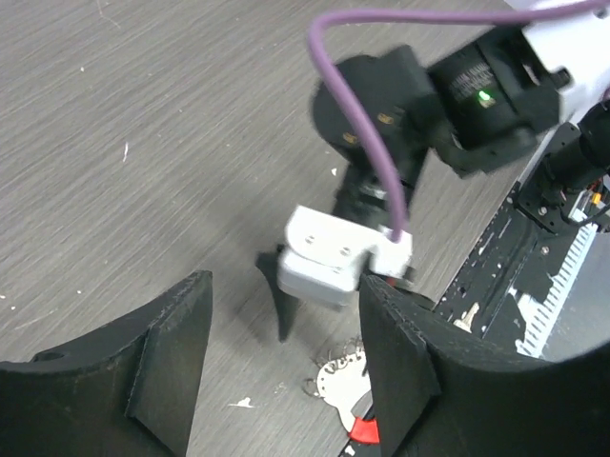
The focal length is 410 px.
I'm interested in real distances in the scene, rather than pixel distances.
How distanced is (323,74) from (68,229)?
12.13 inches

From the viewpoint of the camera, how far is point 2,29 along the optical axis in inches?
18.37

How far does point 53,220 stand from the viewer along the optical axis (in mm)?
400

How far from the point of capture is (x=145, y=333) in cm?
8.6

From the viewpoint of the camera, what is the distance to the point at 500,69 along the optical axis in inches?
10.27

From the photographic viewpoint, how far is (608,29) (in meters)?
0.240

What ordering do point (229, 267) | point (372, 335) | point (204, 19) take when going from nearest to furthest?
1. point (372, 335)
2. point (229, 267)
3. point (204, 19)

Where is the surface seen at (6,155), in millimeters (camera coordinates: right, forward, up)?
(-310, 412, 76)

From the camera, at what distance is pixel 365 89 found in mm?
234

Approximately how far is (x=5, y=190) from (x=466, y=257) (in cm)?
51.5

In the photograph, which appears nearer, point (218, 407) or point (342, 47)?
point (218, 407)

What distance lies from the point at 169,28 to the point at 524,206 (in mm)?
523

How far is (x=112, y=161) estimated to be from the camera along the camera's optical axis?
1.442 feet

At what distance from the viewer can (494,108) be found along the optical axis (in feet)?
0.854

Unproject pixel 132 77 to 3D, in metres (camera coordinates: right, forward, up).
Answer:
(-0.207, 0.486, 0.182)

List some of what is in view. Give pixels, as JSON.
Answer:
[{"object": "keyring", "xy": [342, 376]}]

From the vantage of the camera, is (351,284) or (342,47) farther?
(342,47)

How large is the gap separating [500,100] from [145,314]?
24.8cm
